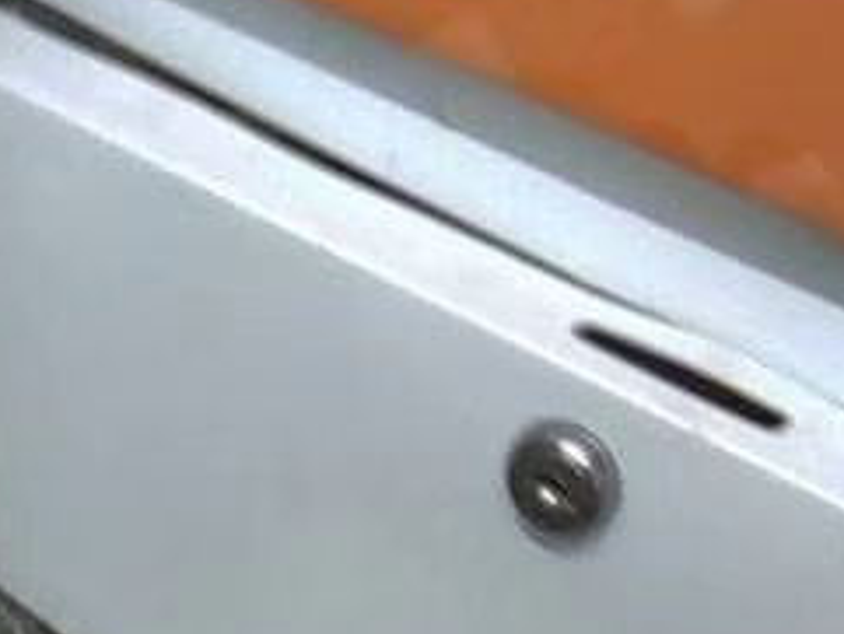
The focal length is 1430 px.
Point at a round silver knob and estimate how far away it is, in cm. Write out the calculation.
Pixel: (562, 481)
Opposite edges: (523, 434), (598, 527)
Size in pixels = √((598 - 523)² + (527 - 434)²) = 119 px
Physical size ≈ 2.0 cm
Distance from the camera = focal length × physical size / size in pixels = 1430 × 2.0 / 119 = 24.0 cm
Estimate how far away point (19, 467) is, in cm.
33.3
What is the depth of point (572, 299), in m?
0.236
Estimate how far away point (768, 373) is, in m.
0.223
